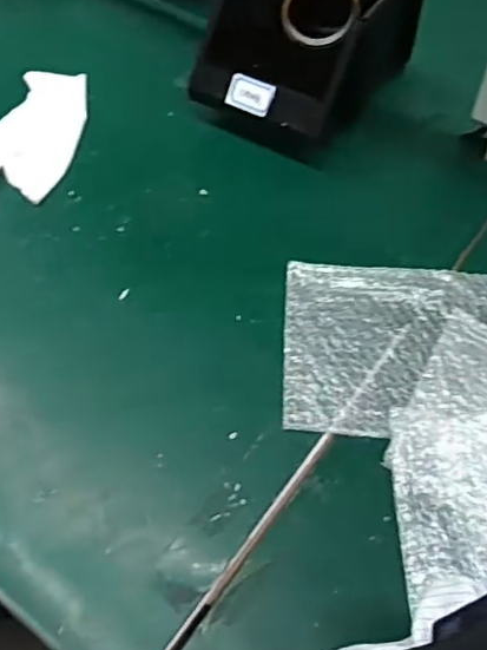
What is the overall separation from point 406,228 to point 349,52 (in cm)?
17.2

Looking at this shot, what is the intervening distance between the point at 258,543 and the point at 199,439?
8.9cm

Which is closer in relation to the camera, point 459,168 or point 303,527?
point 303,527

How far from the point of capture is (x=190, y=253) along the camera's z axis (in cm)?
60.0

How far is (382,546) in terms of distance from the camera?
444 mm

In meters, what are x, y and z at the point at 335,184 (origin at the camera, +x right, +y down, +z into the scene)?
(0.088, -0.134, 0.629)

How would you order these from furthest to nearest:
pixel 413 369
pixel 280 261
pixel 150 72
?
pixel 150 72 → pixel 280 261 → pixel 413 369

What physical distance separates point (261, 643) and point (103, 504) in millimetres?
142

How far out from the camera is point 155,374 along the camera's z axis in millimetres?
531

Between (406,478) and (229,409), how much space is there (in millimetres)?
139

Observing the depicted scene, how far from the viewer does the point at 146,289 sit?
57.8 cm

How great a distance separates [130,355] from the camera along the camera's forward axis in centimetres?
54.2

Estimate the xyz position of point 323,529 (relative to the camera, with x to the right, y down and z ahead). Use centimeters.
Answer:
(5.5, 14.0, 45.4)

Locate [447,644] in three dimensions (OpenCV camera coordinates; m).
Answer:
(0.086, 0.135, 0.279)

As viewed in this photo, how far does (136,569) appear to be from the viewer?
17.31 inches

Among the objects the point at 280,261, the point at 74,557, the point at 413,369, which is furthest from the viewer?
the point at 280,261

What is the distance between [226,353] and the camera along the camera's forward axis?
53.6 centimetres

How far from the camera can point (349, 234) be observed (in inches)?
23.99

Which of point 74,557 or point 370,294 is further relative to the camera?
point 370,294

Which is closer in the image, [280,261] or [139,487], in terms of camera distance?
[139,487]

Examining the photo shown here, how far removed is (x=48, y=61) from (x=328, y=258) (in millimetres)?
428

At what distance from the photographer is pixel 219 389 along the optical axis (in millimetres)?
519

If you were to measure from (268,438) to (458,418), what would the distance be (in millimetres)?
140
